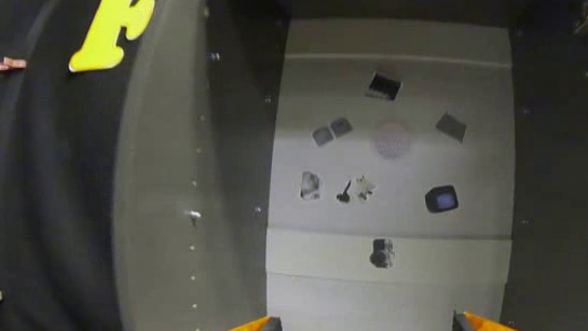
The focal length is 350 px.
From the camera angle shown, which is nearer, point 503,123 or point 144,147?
point 144,147

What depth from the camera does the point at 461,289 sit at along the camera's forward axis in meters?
0.421

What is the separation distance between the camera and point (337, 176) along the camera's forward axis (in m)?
0.483

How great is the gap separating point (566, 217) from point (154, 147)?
37.1 centimetres

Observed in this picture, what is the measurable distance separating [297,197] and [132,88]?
30.8 cm

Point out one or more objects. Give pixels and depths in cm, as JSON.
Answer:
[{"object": "cabinet", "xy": [178, 125], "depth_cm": 28.4}]

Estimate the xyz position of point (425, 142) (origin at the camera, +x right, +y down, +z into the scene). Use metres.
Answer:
(0.180, -0.037, 0.462)

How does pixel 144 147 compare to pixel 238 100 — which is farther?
pixel 238 100

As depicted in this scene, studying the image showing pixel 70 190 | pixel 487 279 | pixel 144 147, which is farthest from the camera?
pixel 70 190

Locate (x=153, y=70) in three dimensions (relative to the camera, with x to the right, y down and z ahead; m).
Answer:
(-0.108, -0.080, 0.243)

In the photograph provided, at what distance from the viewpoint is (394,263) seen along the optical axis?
448 mm

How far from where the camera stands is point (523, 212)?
378 millimetres

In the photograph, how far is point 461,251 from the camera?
1.402 ft

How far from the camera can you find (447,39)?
0.472 metres

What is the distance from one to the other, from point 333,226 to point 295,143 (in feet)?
0.472

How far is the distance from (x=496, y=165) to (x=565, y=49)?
22.2 centimetres

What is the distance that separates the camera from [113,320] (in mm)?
655

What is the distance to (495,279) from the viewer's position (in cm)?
41.0
